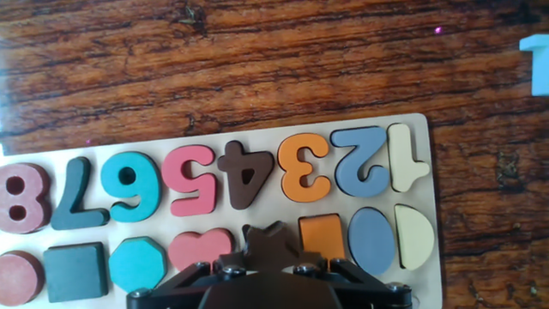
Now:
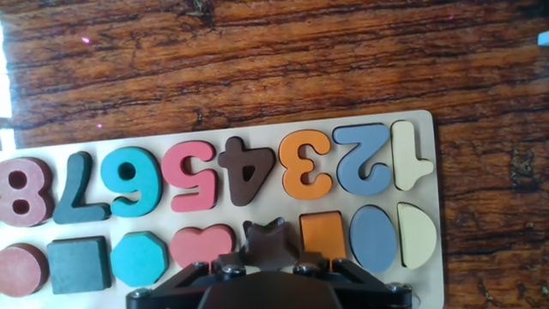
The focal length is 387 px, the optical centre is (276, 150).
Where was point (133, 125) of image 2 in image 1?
[125, 131]
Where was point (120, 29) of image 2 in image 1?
[113, 36]
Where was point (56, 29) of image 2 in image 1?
[49, 36]
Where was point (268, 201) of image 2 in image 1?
[268, 204]
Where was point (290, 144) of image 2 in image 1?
[289, 147]
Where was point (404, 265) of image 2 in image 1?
[403, 267]
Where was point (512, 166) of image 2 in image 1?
[498, 168]
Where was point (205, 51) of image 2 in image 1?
[197, 58]
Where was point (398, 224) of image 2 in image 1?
[396, 225]
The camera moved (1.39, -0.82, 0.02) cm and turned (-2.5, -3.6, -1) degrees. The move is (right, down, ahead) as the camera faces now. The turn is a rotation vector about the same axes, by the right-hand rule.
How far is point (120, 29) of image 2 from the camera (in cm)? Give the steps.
Same point in image 1: (113, 36)
Lens distortion: small
Without the rotation = (113, 36) rotated by (2.5, 3.6, 1) degrees = (141, 18)
Parallax in x = 141 - 120 = 21 px
Pixels from centre = 141 - 276 = -135 px
Depth = (focal length * move right - pixels from centre * move ahead) / parallax = (387 * 1.39 - (-135) * 0.02) / 21 = (537.93 - (-2.7)) / 21 = 540.63 / 21 = 25.7 cm
